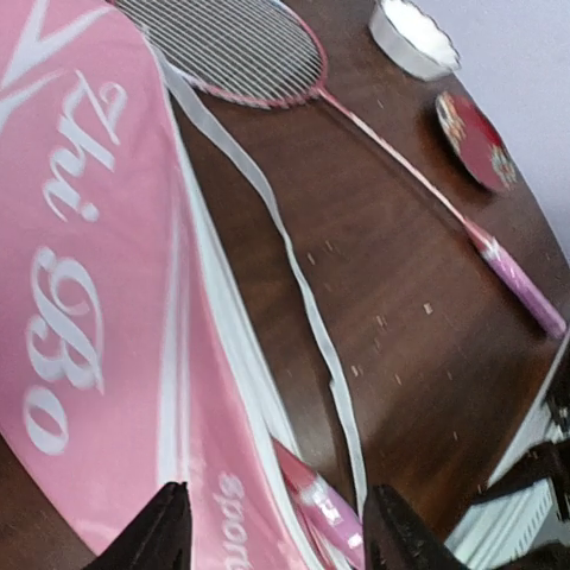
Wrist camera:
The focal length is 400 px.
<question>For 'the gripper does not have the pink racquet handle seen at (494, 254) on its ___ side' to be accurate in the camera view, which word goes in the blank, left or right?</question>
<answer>left</answer>
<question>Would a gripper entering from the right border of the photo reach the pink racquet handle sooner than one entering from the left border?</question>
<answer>yes</answer>
